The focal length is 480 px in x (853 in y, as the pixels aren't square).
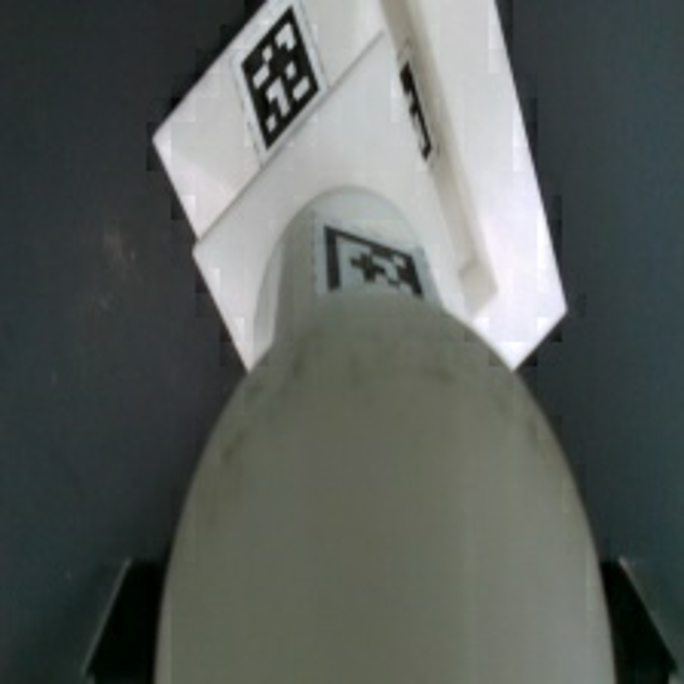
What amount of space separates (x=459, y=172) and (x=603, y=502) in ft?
0.462

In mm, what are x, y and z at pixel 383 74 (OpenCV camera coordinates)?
(9, -36, 119)

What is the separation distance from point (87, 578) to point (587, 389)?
233mm

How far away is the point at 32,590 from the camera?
212 millimetres

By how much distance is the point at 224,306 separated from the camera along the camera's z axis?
0.416 ft

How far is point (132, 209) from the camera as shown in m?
0.182

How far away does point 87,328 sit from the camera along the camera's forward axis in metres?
0.190

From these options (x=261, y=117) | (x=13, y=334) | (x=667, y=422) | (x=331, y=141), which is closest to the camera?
(x=331, y=141)

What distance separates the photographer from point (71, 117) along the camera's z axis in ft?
0.564

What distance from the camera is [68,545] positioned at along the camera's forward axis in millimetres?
210

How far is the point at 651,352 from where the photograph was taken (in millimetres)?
226

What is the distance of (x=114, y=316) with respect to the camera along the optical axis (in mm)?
190

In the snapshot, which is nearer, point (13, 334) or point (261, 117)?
point (261, 117)

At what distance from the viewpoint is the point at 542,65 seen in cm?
19.0

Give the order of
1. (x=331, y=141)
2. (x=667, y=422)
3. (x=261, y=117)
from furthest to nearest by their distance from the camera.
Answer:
(x=667, y=422), (x=261, y=117), (x=331, y=141)

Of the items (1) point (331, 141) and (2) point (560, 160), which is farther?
(2) point (560, 160)

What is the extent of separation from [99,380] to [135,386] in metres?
0.014

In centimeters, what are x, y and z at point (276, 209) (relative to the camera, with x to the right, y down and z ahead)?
(-1.8, -1.8, 12.2)

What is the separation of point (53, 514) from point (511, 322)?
19.3 centimetres

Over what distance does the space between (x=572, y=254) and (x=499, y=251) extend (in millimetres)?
57

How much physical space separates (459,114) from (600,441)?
0.134m

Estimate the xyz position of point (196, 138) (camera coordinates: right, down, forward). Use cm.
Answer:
(-5.2, -3.8, 16.7)

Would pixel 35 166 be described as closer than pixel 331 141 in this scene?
No
